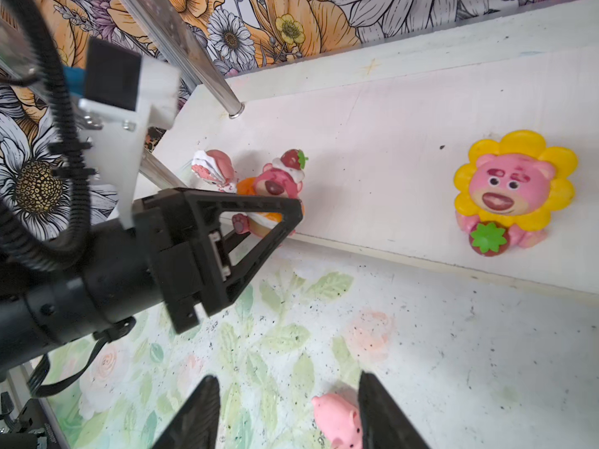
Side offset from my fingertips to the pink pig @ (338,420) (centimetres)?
Right 4.2 cm.
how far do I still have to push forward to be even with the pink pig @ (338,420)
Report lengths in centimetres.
7.2 cm.
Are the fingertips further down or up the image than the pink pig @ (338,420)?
Up.
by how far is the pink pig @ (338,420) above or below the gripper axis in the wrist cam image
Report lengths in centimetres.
Down 13.8 cm.
